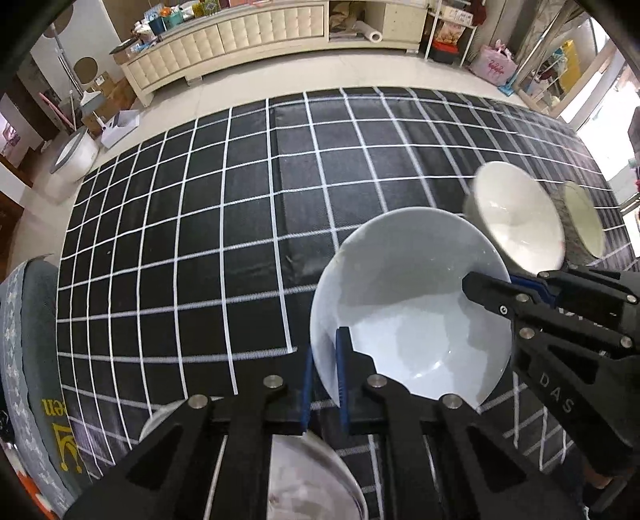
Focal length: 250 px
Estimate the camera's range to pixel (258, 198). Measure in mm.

226

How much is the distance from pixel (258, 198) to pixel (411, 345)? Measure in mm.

187

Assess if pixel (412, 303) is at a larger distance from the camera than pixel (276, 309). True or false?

False.

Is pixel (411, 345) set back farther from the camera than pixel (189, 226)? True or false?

False.

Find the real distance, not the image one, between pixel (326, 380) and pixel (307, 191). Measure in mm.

178

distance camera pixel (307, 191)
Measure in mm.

227

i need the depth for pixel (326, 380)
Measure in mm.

100

